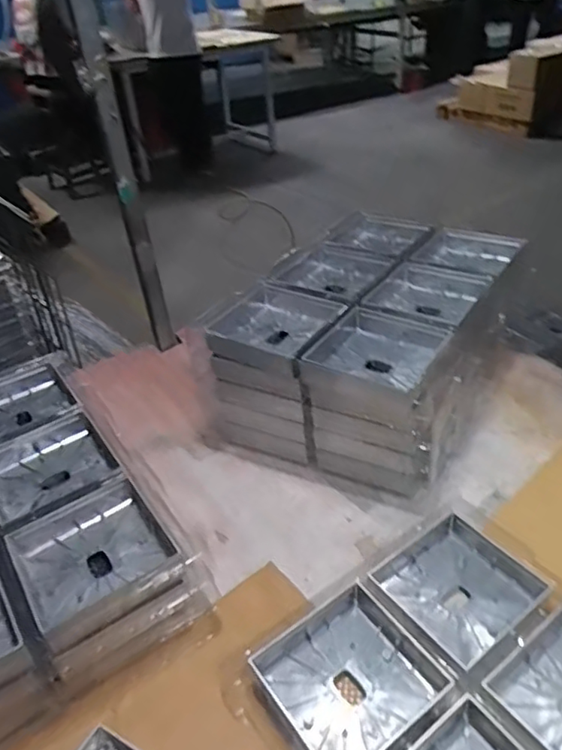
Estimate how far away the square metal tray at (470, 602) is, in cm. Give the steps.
Endpoints: (417, 540), (510, 632)
Physical span ≈ 13.7 cm
Span in the image = sqrt((510 - 417)^2 + (632 - 540)^2) = 131 px
Focal length ≈ 600 px
Distance = focal length * physical span / span in the image = 600 * 13.7 / 131 = 62.7 cm
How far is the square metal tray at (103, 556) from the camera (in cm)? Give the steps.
Endpoints: (33, 615), (173, 539)
Physical span ≈ 15.8 cm
Span in the image = sqrt((173 - 33)^2 + (615 - 539)^2) = 159 px
Distance = focal length * physical span / span in the image = 600 * 15.8 / 159 = 59.6 cm
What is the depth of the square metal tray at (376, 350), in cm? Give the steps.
Endpoints: (301, 360), (451, 332)
Physical span ≈ 18.3 cm
Span in the image = sqrt((451 - 301)^2 + (360 - 332)^2) = 153 px
Distance = focal length * physical span / span in the image = 600 * 18.3 / 153 = 71.8 cm
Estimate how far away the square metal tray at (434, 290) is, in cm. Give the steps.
Endpoints: (360, 304), (492, 279)
Physical span ≈ 18.0 cm
Span in the image = sqrt((492 - 360)^2 + (304 - 279)^2) = 134 px
Distance = focal length * physical span / span in the image = 600 * 18.0 / 134 = 80.6 cm
